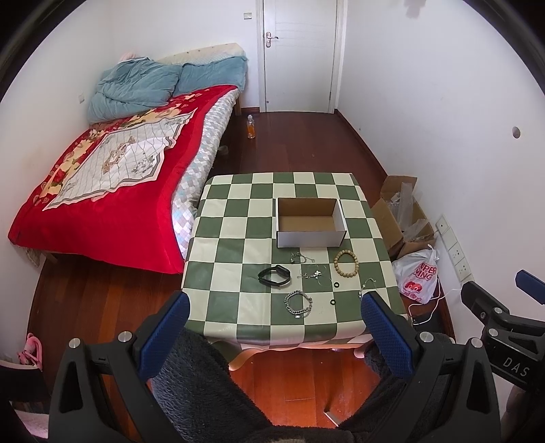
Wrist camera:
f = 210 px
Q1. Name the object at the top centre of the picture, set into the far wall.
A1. A white door.

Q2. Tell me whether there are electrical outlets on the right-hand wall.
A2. Yes, there are outlets on the right-hand wall.

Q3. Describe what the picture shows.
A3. A room seen from above a checked table holding an open box and pieces of jewellery, with a red-covered bed on the left, a cardboard box on the floor to the right, and black gripper parts at the lower edges.

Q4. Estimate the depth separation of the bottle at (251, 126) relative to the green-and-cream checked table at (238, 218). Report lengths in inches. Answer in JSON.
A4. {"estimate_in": 44.5}

